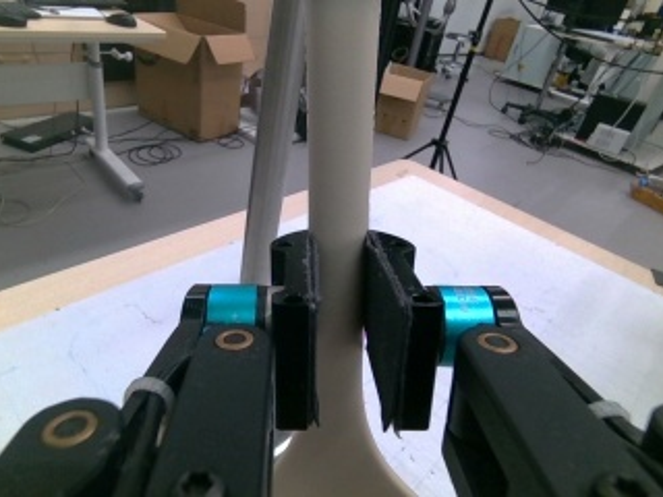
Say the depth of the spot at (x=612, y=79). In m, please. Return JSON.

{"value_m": 3.398}

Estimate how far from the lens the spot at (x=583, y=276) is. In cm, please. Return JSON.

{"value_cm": 62.0}

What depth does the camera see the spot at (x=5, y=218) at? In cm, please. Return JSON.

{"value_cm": 148.0}

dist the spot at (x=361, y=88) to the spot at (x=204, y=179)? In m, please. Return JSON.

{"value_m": 2.016}

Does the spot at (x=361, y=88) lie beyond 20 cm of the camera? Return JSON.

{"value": false}

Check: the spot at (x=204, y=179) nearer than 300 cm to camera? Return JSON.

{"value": true}

